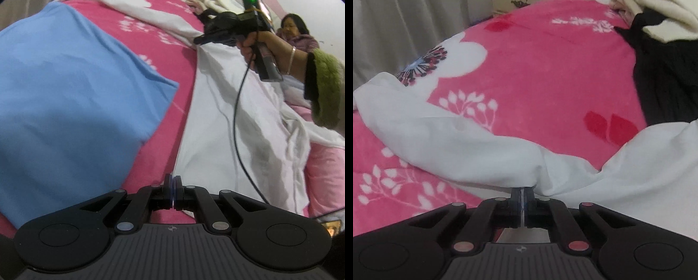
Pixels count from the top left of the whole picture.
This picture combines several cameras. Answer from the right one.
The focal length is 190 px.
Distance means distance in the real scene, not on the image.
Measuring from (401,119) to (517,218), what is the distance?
0.574ft

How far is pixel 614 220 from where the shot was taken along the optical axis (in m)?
0.073

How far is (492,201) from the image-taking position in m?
0.095

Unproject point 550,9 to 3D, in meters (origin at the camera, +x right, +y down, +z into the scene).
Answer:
(0.063, -0.319, 0.402)

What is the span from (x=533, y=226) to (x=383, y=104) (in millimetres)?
233

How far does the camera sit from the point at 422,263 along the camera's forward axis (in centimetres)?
4.4

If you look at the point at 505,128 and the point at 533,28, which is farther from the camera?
the point at 533,28

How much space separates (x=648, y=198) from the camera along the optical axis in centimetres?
13.7

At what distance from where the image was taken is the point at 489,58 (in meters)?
0.287

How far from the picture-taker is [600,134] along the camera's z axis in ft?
0.715

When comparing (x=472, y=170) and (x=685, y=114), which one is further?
(x=685, y=114)

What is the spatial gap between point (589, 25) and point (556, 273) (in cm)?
44.4

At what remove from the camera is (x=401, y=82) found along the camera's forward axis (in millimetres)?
263

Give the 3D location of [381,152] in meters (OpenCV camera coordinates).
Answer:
(-0.177, 0.015, 0.196)

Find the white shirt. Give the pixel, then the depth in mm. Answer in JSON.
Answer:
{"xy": [476, 151], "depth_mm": 145}

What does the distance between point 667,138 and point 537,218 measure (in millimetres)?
157

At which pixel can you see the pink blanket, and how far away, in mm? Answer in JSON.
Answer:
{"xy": [549, 72], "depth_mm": 270}

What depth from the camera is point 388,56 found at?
82.4 cm
